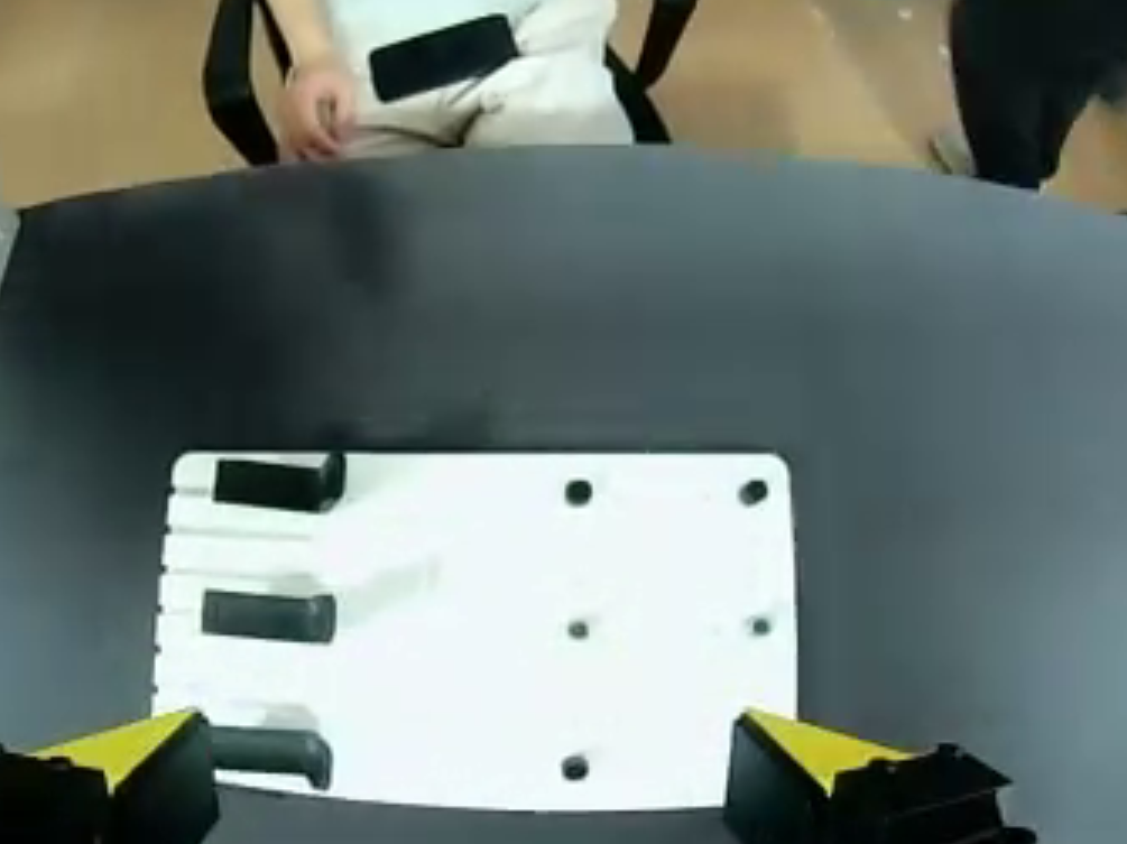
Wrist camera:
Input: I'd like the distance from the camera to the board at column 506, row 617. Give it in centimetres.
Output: 30.7 cm.
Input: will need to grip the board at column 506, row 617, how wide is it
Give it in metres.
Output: 0.159 m.
